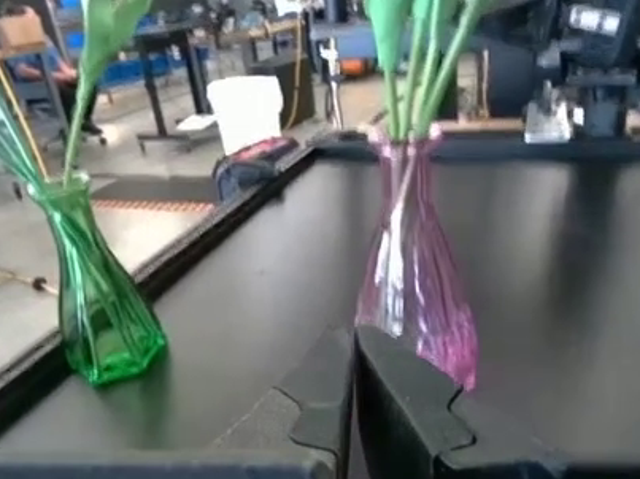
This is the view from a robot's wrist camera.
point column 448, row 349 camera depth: 0.8 ft
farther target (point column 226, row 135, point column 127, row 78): Point column 127, row 78
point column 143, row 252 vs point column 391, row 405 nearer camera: Point column 391, row 405
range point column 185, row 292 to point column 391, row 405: 1.2 ft
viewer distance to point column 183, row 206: 9.6 ft
